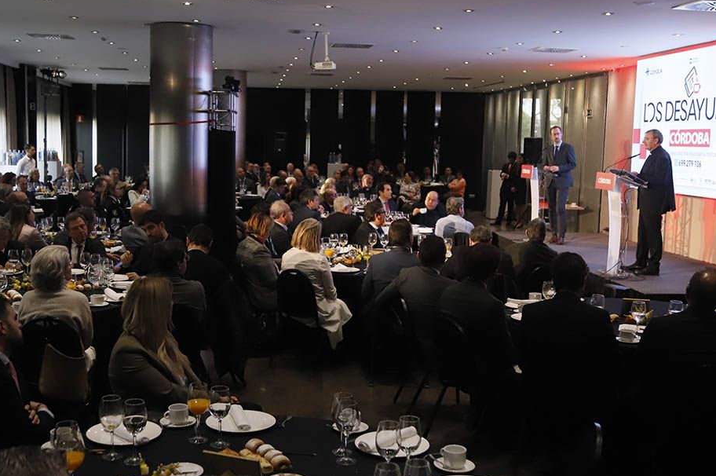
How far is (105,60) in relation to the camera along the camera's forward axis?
60.7 ft

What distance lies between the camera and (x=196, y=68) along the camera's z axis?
11.8 meters

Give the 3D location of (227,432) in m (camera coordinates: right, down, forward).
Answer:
(-0.54, 0.80, 3.15)

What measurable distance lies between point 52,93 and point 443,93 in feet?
43.7

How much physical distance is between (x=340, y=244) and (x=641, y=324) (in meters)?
3.74

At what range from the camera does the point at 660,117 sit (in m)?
13.4

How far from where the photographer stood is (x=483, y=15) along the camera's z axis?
10346mm

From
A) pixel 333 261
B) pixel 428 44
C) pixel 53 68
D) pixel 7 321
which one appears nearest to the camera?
pixel 7 321

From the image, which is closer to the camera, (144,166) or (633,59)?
(633,59)

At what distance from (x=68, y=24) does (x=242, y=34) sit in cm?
285

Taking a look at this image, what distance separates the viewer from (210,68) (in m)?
12.2

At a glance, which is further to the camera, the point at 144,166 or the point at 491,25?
the point at 144,166

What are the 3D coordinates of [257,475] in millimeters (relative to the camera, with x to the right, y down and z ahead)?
(-331, 777, 2501)

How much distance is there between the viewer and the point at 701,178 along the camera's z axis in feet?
39.9

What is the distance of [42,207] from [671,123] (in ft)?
37.7

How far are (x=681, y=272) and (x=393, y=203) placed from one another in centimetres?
486

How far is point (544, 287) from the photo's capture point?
6265mm

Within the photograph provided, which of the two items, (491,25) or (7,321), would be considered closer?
(7,321)

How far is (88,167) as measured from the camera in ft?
85.9

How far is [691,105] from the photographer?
12416 millimetres

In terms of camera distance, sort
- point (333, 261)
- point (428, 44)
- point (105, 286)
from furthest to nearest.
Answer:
point (428, 44)
point (333, 261)
point (105, 286)

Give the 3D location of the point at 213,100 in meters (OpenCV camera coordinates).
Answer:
(-2.26, -2.16, 11.89)

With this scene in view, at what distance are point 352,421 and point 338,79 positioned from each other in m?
20.3
